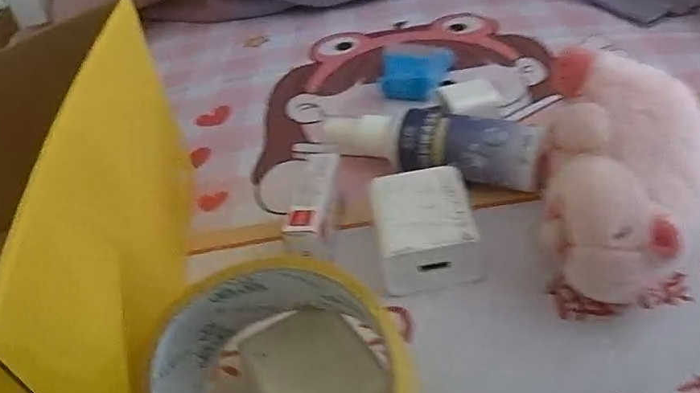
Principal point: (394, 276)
Give the position of the spray bottle in the camera frame (x right, y down, z forward), in cm.
Answer:
3.0, -6.6, 28.6
Tell me the coordinates of the yellow tape roll in the camera's frame of reference, where the axes are x right, y down, z forward, in cm.
Answer:
-3.8, 3.5, 20.6
camera frame is x right, y down, z forward. where is the white charger, in cm?
Answer:
1.4, -2.2, 25.2
